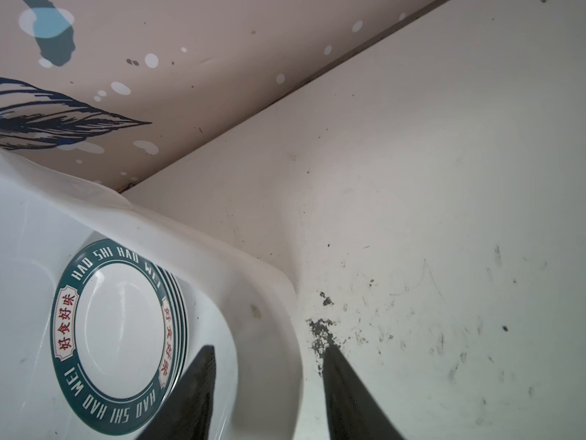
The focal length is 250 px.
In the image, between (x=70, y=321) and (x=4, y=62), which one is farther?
(x=70, y=321)

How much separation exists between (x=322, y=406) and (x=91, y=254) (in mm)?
270

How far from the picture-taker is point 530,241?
191 millimetres

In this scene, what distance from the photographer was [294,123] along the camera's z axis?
24.2cm

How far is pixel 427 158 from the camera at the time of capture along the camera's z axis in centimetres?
21.1

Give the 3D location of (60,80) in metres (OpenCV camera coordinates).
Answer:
(-0.178, -0.100, 0.171)

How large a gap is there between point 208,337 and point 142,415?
4.16 inches

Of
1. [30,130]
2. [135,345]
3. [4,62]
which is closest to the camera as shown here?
[4,62]

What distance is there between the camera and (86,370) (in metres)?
0.250

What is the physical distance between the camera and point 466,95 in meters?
0.206

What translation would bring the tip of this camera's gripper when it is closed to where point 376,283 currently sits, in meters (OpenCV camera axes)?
(0.079, 0.000, 0.120)

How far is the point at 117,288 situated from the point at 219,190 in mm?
145

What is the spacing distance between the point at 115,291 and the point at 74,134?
15.3 centimetres

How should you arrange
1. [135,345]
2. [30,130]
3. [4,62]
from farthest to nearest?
[135,345], [30,130], [4,62]

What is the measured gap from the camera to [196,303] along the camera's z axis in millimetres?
228

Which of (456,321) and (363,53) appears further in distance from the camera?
(363,53)

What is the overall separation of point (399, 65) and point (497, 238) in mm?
151

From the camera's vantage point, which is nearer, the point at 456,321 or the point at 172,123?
the point at 456,321

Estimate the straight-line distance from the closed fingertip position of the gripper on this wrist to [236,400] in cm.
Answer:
2.8

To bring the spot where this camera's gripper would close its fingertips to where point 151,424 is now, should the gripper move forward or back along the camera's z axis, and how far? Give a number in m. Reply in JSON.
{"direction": "back", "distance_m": 0.035}

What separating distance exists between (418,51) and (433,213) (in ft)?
0.420

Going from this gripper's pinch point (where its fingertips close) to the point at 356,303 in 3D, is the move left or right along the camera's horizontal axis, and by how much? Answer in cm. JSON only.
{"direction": "right", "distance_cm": 6.3}

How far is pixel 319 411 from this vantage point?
0.713 feet

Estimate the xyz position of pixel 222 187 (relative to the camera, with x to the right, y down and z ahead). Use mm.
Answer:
(-76, -32, 258)

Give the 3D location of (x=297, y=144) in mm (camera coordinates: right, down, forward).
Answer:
(4, -68, 240)

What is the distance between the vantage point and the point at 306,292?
0.749 feet

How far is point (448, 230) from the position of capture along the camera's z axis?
204 millimetres
